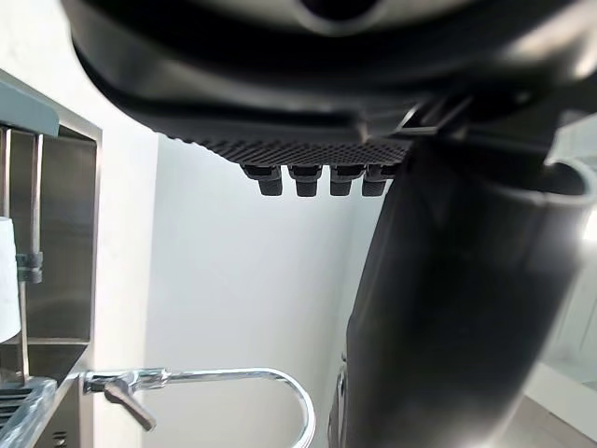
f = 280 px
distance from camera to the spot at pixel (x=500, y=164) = 5cm.
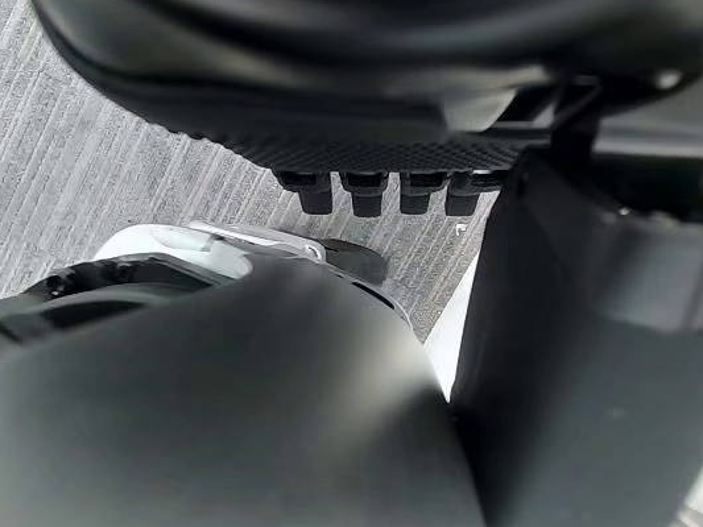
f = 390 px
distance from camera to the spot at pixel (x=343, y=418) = 7cm.
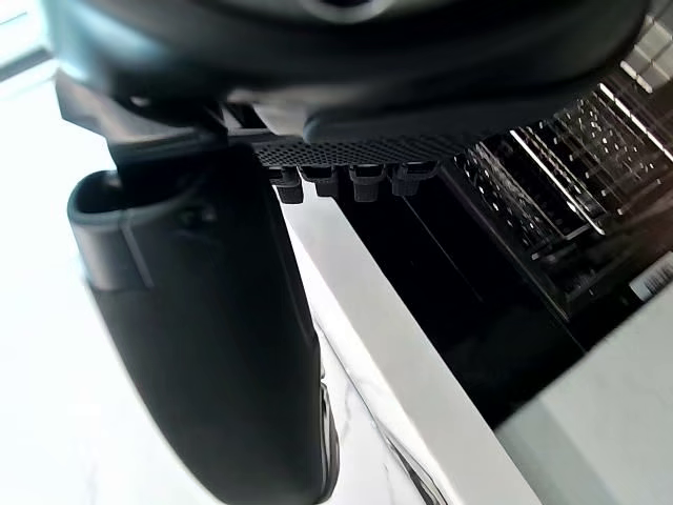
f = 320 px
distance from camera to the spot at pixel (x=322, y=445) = 8cm.
